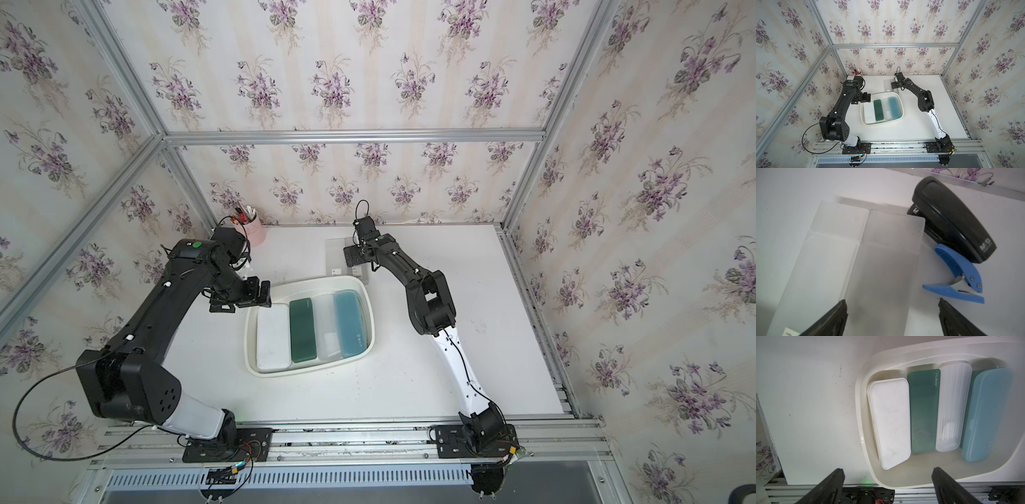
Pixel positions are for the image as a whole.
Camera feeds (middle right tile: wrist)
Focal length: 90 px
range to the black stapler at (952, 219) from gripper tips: 4 inches
